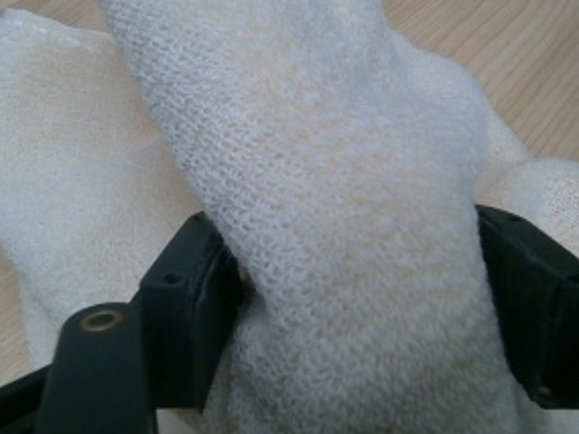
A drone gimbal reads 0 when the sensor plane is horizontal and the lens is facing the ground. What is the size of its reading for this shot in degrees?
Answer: About 19°
